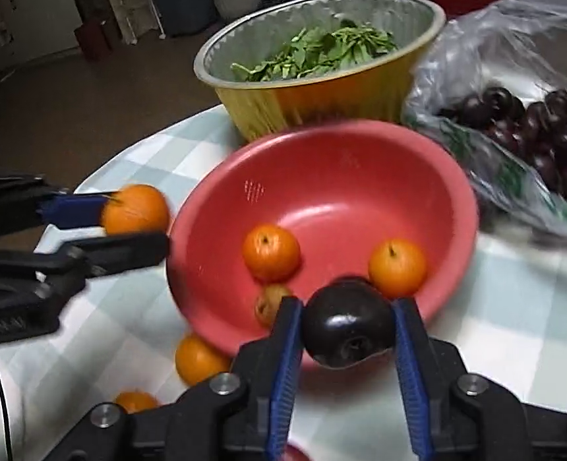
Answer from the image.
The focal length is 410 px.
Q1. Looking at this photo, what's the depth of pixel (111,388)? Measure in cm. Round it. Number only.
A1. 26

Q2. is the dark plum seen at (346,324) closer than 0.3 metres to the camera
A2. yes

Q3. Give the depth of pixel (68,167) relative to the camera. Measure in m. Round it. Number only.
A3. 1.62

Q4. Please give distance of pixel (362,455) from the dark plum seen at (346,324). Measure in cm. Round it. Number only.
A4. 13

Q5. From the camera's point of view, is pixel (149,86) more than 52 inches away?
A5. yes

